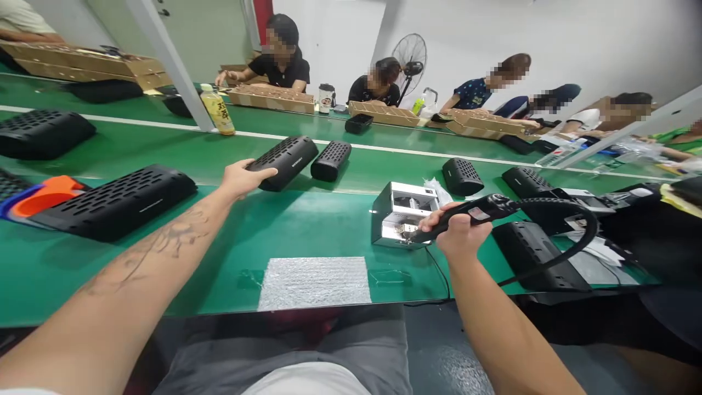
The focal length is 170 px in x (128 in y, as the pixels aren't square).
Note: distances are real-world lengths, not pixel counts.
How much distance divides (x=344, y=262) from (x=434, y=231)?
23.3cm

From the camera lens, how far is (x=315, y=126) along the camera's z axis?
1160mm

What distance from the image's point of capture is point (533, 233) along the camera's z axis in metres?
0.482

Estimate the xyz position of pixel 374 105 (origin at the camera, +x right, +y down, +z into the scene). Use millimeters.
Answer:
(218, -910, 1228)

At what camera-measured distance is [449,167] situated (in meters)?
0.758

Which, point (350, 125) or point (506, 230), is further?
point (350, 125)

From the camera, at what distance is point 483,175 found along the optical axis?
3.084ft

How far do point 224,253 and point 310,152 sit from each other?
408 mm

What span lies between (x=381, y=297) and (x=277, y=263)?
0.826ft

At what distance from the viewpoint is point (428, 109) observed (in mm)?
1143

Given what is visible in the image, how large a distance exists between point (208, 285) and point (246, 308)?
0.106 meters

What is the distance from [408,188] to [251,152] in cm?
61.1

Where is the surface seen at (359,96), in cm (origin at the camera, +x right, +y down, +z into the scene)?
(11.6, -107.1, 131.9)

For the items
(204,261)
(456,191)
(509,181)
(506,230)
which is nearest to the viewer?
(204,261)

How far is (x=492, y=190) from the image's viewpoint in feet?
2.723

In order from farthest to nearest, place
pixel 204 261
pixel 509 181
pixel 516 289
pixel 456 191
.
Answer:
pixel 509 181, pixel 456 191, pixel 516 289, pixel 204 261

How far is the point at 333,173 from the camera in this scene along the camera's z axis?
566 mm

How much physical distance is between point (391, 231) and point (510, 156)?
162.9 centimetres

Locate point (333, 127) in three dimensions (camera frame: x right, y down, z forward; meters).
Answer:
(-0.075, -0.665, 1.168)

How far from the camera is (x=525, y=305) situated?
3.865 ft

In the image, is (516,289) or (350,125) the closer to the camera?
(516,289)

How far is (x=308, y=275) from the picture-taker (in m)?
0.382
